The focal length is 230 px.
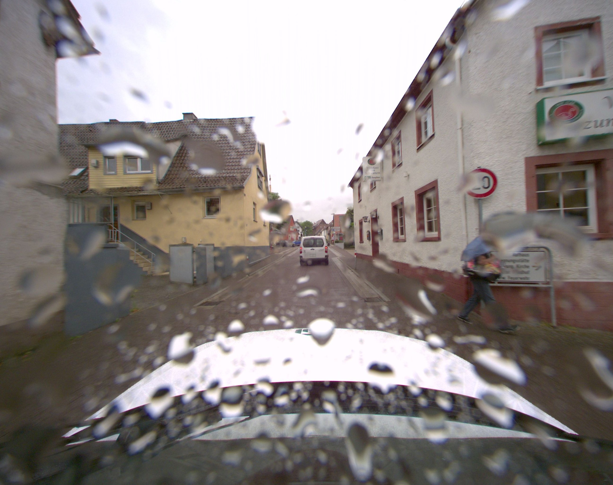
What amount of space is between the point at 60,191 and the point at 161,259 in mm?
10143

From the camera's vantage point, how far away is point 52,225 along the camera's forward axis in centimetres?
355

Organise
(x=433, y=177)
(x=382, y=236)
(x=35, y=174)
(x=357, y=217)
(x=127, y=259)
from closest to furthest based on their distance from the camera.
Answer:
(x=35, y=174) < (x=127, y=259) < (x=433, y=177) < (x=382, y=236) < (x=357, y=217)

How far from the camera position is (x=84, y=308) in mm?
3964

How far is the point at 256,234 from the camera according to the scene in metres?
15.5

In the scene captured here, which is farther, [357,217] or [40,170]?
[357,217]

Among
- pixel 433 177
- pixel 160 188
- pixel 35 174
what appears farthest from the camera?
pixel 160 188

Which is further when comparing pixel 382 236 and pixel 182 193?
pixel 182 193

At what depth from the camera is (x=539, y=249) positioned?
4335mm

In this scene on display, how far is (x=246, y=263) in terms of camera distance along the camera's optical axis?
1267 centimetres

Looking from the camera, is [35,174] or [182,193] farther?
[182,193]

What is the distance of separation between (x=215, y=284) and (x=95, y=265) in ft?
14.7

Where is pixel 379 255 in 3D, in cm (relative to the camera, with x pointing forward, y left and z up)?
(1157, -345, -74)

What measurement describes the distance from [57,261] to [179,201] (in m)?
9.96

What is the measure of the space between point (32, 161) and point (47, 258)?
1413 mm

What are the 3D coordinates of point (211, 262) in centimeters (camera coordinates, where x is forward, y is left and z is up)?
(980, 425, -87)

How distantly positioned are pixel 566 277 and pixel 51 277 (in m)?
8.82

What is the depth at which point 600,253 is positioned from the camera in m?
4.22

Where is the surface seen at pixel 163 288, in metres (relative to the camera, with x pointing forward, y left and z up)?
(8.46, 5.44, -1.71)

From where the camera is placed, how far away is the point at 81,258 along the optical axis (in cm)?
397

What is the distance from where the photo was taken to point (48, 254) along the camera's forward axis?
3509 millimetres

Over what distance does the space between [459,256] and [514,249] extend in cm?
121

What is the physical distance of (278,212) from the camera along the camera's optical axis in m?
35.8
